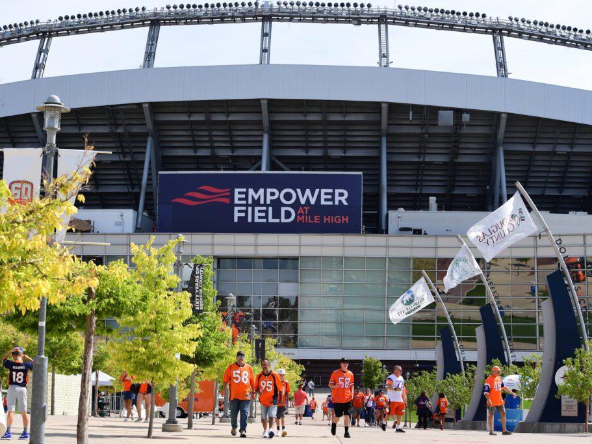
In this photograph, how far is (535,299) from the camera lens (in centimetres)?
6729

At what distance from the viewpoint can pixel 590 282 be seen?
2609 inches

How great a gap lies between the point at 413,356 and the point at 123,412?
28043 mm

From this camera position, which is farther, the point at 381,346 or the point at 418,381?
the point at 381,346

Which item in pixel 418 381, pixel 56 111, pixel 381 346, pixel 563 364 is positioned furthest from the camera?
pixel 381 346

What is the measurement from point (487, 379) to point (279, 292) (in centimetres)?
4803

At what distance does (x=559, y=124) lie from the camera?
2970 inches

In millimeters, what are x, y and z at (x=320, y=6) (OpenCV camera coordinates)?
(2015, -18029, 76209)

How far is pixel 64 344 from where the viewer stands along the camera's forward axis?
1591 inches

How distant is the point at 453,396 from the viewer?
3856 cm

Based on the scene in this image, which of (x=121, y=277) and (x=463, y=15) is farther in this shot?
(x=463, y=15)

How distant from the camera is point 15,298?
11391 mm

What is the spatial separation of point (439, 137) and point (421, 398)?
43.3m

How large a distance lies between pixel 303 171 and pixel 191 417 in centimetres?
4400

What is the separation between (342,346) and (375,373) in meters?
6.23

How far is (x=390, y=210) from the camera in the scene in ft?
243

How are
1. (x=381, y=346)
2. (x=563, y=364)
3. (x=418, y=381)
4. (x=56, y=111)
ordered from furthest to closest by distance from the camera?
(x=381, y=346) → (x=418, y=381) → (x=563, y=364) → (x=56, y=111)

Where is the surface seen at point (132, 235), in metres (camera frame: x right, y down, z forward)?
(-12.71, 1.01, 70.70)

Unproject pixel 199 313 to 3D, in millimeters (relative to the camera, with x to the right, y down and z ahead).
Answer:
(-2862, 2726, 27022)

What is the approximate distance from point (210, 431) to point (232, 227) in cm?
4631

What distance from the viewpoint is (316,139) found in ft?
253

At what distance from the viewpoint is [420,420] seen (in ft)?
118
